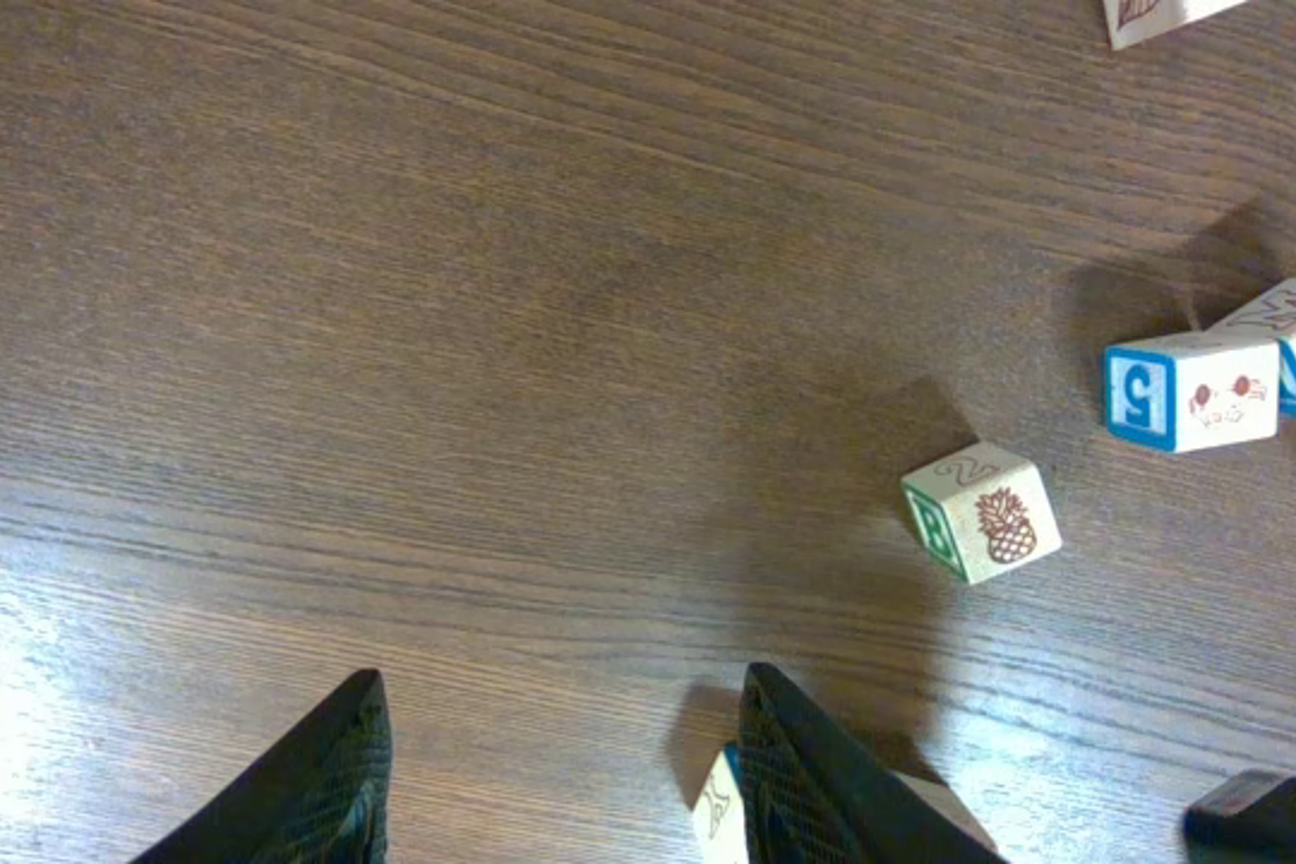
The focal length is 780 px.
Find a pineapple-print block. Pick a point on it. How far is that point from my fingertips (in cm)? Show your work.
Where the fingertips would meet: pixel (563, 709), depth ≈ 9.5 cm
Pineapple-print block: pixel (982, 512), depth ≈ 23.4 cm
Ahead = object depth − fingertip depth = 23.4 − 9.5 = 13.9 cm
Right of the fingertips ≈ 12.5 cm
Down from the fingertips ≈ -1.0 cm
Distance = √(ahead² + right² + down²) = √(13.9² + 12.5² + (-1.0)²) = 18.7 cm
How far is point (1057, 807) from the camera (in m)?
0.291
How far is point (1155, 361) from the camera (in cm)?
23.3
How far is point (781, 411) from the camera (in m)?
0.257
